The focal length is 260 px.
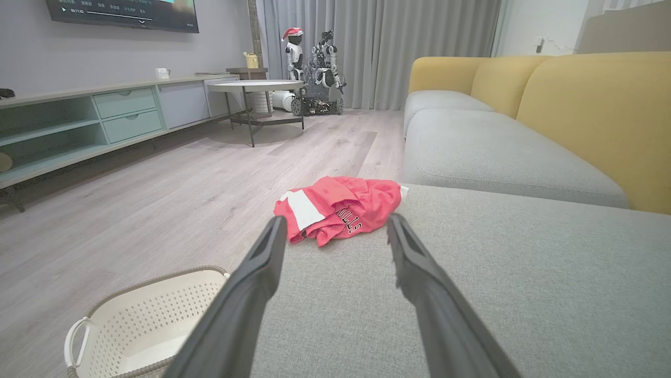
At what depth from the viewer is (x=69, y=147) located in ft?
4.82

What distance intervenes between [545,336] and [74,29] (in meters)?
2.57

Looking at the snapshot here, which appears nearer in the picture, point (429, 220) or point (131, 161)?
point (429, 220)

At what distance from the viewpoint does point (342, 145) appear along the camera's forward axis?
2134mm

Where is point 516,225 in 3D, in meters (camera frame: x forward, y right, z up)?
(0.400, 0.287, -0.040)

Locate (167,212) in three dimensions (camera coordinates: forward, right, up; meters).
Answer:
(1.181, -0.789, -0.056)

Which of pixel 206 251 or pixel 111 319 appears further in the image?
pixel 206 251

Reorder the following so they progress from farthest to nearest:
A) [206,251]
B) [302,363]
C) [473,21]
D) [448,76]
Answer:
[473,21] → [448,76] → [206,251] → [302,363]

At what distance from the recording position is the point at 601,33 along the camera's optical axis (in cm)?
125.9

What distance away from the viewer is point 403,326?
26.5 cm

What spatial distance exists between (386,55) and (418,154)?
10.481 ft

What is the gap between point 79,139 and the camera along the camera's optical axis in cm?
152.6

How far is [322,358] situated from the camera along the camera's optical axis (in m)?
0.25

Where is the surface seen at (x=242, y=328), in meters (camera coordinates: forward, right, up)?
(0.064, -0.023, -0.032)

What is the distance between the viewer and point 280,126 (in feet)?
8.93

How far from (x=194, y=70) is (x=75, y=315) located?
2.54 metres

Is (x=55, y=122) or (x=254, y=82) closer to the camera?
(x=55, y=122)

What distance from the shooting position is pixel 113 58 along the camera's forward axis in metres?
1.77

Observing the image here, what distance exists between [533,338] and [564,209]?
32.8 centimetres

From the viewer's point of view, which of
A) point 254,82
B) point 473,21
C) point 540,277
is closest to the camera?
point 540,277

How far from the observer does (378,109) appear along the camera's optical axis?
378.1cm

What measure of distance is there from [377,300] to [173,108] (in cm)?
227.8

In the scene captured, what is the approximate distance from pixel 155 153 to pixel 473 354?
2.40 meters
